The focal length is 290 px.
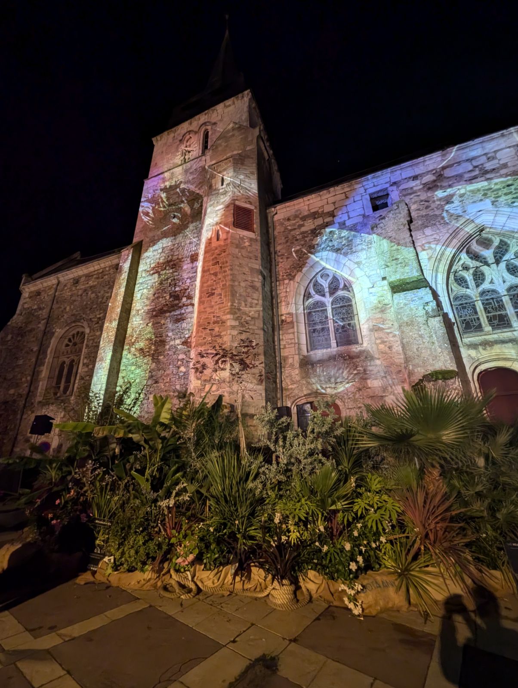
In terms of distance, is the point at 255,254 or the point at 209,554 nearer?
the point at 209,554

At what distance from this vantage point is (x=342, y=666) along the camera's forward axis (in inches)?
86.9

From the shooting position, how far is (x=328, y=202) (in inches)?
412

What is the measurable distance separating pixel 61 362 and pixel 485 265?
643 inches

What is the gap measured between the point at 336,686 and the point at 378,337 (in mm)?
7206

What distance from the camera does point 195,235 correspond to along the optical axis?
461 inches

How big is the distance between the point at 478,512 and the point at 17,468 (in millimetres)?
7942

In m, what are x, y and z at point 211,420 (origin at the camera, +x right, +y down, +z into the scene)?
(-0.94, 1.51, 5.64)

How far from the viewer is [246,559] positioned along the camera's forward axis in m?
3.64

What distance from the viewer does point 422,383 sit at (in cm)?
655

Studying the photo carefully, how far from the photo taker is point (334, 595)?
3.23 m

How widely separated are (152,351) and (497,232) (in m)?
11.4

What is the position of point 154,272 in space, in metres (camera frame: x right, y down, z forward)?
(-4.28, -2.92, 11.70)

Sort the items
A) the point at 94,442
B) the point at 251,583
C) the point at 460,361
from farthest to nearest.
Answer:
1. the point at 460,361
2. the point at 94,442
3. the point at 251,583

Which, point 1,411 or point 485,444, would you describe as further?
point 1,411

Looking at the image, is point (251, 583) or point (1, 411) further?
point (1, 411)

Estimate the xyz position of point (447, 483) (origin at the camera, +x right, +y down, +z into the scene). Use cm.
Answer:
(243, 180, 369)

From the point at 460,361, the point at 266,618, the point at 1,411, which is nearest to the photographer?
the point at 266,618

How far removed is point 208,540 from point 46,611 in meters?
1.79

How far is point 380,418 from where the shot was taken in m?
3.94

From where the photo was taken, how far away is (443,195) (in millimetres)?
8875

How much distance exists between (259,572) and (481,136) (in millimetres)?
12459

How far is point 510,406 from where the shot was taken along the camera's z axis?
23.1 ft
